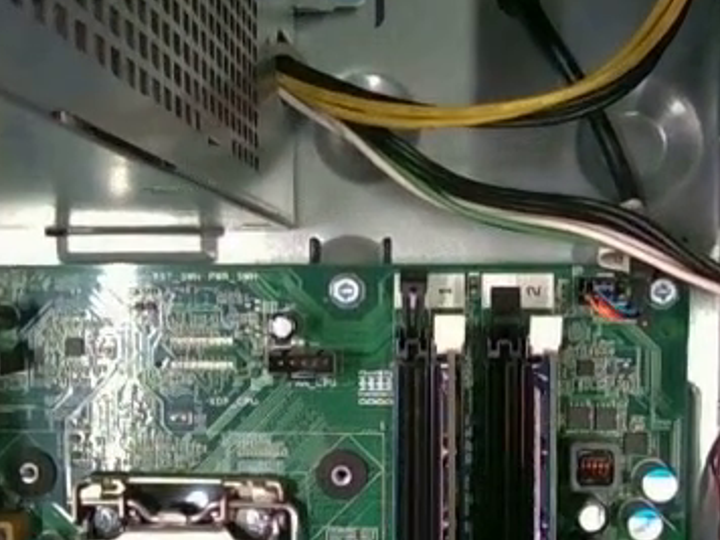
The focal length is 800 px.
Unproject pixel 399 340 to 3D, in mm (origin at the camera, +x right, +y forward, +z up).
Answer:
(9, 179, -16)

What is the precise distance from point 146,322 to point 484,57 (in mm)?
103

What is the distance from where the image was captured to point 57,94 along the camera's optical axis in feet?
0.249

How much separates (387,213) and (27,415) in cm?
9.9

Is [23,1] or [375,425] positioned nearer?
[23,1]

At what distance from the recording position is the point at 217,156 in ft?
0.429

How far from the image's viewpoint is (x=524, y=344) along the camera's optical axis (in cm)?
17.4

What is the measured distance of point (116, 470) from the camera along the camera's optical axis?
7.50 inches

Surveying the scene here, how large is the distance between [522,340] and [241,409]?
0.067 m

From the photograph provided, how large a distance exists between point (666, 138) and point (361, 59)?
0.250 feet

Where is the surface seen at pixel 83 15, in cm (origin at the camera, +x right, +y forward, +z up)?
(-2.7, 8.2, 2.5)

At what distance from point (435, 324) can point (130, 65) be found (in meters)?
0.095

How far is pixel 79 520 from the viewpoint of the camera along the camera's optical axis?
188 millimetres

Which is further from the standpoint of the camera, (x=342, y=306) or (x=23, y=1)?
(x=342, y=306)

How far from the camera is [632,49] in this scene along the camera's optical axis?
5.95 inches

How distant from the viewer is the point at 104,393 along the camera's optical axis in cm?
19.2

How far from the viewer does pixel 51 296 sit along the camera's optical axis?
0.637 ft

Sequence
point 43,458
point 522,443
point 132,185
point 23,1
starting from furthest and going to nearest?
point 43,458 → point 522,443 → point 132,185 → point 23,1

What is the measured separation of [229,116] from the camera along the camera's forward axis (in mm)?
138

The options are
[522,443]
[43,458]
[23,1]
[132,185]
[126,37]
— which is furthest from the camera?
[43,458]

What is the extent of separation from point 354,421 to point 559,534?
5.3 cm

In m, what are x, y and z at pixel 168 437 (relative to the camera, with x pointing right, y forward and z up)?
(-0.045, 0.190, -0.040)
